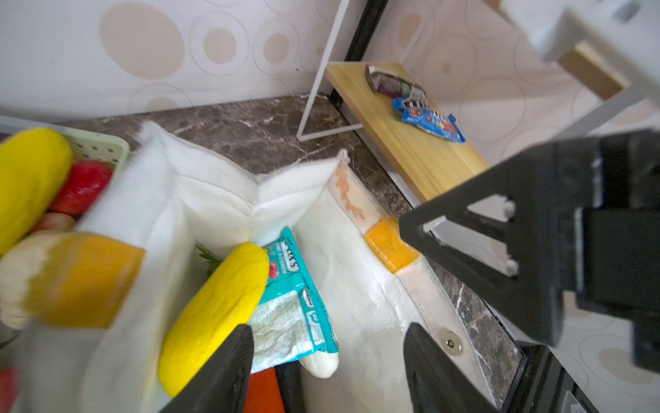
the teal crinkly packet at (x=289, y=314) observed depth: 22.5 cm
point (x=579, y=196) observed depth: 7.2 cm
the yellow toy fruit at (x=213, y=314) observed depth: 18.9 cm
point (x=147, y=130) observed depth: 13.1 cm
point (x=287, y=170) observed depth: 16.0 cm
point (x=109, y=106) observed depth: 38.0 cm
